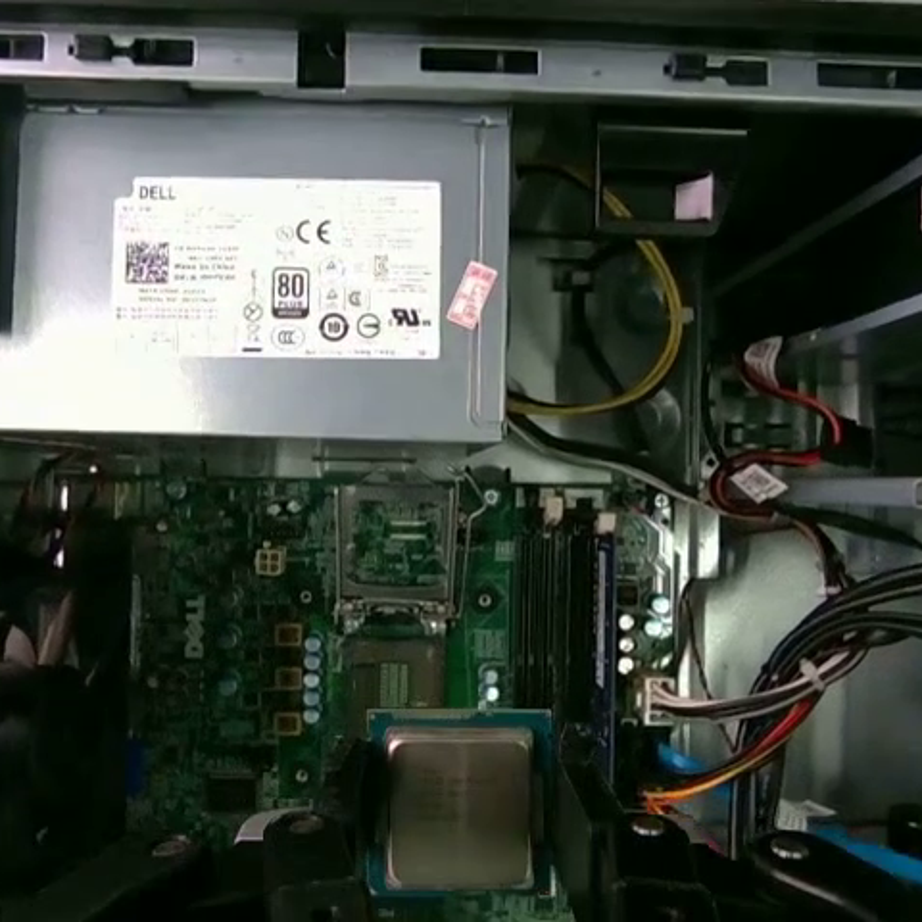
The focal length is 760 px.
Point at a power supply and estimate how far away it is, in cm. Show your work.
Pixel: (244, 267)
Edge pixels: (16, 263), (504, 276)
Size in the image = √((504 − 16)² + (276 − 263)²) = 488 px
Real size ≈ 11.5 cm
Depth = focal length × real size ÷ size in the image = 760 × 11.5 ÷ 488 = 17.9 cm
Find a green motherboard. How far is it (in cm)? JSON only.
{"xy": [223, 632], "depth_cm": 31.6}
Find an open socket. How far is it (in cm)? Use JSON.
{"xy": [392, 546], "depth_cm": 32.0}
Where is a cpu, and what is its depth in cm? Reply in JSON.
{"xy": [460, 801], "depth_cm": 15.1}
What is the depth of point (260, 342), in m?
0.179
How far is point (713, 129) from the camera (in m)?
0.182
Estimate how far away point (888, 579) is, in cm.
26.0
